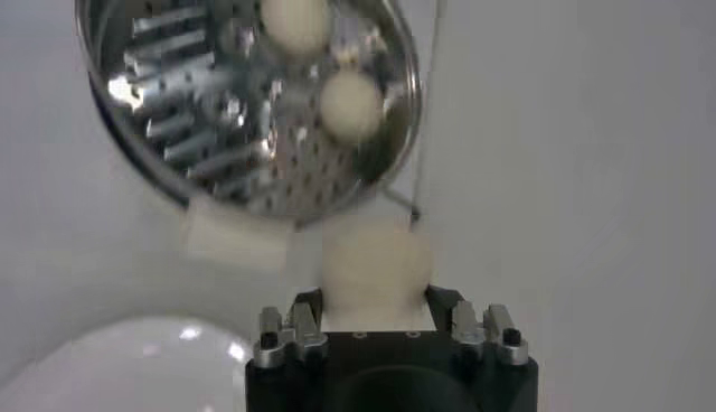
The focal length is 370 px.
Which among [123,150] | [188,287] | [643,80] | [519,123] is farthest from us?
[519,123]

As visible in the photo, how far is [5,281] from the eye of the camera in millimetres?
368

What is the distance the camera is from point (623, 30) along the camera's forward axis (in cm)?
41.3

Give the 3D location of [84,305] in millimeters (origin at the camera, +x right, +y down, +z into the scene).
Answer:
(-300, 100, 396)

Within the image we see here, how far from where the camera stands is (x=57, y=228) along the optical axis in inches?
15.55

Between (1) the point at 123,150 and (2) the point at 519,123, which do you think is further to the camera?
(2) the point at 519,123

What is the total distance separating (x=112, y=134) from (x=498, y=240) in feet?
1.425

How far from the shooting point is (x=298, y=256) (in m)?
0.523

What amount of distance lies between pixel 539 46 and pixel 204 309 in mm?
565

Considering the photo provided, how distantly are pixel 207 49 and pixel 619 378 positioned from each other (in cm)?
49.4

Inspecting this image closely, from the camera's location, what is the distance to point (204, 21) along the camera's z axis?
1.174 ft

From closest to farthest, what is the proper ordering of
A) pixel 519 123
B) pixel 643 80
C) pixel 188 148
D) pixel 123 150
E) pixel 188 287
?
1. pixel 123 150
2. pixel 188 148
3. pixel 643 80
4. pixel 188 287
5. pixel 519 123

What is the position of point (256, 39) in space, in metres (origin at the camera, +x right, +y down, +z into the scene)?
(-0.109, -0.181, 0.383)

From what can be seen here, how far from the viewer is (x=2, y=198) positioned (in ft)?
1.238

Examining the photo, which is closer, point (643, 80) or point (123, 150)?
point (123, 150)

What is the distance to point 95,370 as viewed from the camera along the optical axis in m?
0.385

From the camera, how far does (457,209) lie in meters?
0.558

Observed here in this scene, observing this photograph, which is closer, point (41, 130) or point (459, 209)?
point (41, 130)

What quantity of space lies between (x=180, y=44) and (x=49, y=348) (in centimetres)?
33.6

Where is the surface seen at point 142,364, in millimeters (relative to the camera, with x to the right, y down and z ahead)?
(-244, 169, 408)

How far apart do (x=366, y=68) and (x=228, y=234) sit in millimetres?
246

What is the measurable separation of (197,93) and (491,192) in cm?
38.4

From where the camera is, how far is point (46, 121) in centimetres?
40.5
